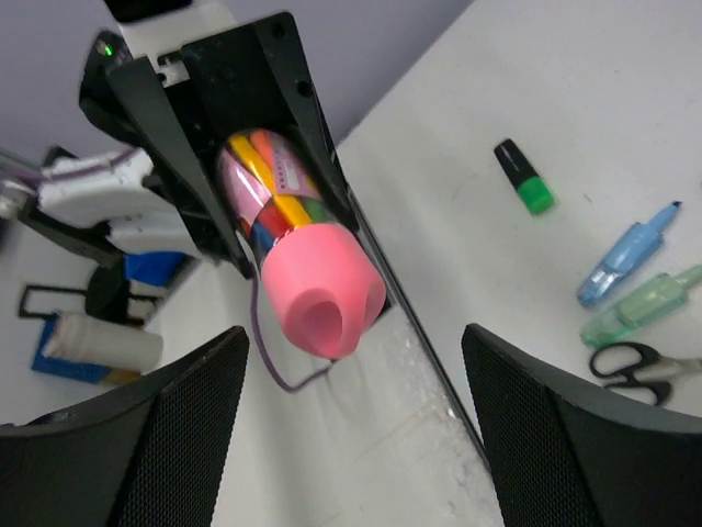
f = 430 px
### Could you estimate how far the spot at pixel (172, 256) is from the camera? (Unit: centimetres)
107.4 centimetres

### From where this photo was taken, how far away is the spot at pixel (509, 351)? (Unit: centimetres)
11.1 centimetres

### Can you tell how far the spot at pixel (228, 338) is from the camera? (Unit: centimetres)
12.6 centimetres

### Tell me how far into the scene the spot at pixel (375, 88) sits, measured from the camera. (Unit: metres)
0.737 metres

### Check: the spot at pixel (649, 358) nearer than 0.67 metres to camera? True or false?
True

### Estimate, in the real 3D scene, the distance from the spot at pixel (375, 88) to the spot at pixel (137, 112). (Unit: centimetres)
60.2 centimetres

